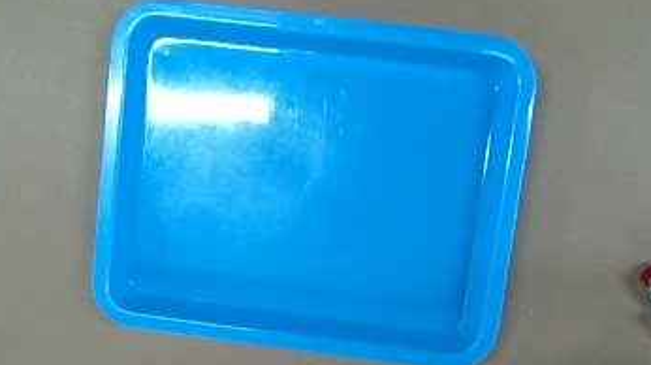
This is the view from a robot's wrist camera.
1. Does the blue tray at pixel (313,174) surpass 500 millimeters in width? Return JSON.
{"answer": false}
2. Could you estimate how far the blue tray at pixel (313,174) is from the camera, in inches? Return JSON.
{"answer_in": 23.8}
